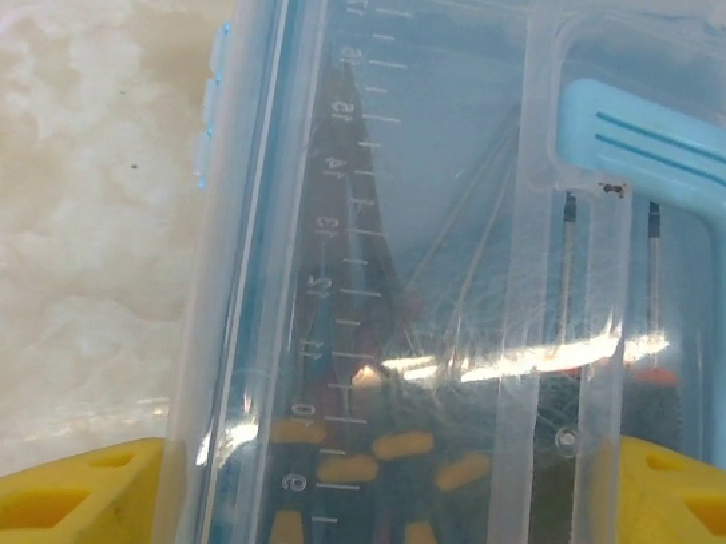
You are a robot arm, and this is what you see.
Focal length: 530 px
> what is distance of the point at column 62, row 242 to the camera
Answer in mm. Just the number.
204
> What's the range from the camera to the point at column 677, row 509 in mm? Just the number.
67
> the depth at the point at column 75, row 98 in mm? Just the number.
212
